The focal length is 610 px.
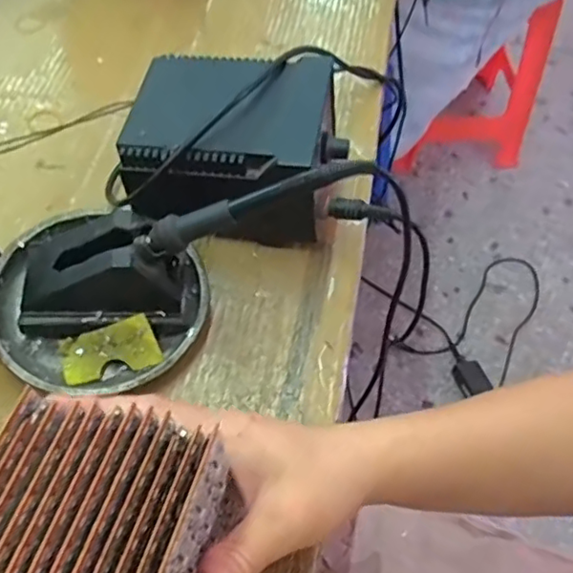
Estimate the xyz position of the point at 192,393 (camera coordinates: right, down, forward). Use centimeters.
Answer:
(-6.3, 7.2, 40.6)

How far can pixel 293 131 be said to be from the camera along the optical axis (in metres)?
0.40

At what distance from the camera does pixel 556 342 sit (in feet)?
4.48

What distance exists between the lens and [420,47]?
1.26m

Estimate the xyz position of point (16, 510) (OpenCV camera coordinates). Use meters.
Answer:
(-0.096, 0.079, 0.216)

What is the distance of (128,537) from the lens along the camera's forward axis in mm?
214

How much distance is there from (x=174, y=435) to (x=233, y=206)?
6.72 inches

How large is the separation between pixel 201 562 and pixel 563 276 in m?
1.40

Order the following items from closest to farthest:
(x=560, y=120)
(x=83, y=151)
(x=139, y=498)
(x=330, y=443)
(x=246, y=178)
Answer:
1. (x=139, y=498)
2. (x=330, y=443)
3. (x=246, y=178)
4. (x=83, y=151)
5. (x=560, y=120)

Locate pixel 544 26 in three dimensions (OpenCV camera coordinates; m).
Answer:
(0.579, -0.583, 1.366)

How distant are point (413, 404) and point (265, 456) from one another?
1.02 meters

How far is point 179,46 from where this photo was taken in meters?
0.60

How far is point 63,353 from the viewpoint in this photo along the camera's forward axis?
0.40m

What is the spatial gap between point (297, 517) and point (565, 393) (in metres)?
0.19

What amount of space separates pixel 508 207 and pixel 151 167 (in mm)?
1353

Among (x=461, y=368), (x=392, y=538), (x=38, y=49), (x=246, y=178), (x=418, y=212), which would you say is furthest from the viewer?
(x=418, y=212)

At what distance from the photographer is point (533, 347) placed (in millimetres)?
1352

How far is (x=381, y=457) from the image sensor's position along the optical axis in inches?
12.03

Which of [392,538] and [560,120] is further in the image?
[560,120]

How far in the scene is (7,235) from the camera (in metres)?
0.48

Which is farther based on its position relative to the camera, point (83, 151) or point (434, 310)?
point (434, 310)

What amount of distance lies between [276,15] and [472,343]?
3.026 feet

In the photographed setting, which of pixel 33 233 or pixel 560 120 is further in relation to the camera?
pixel 560 120
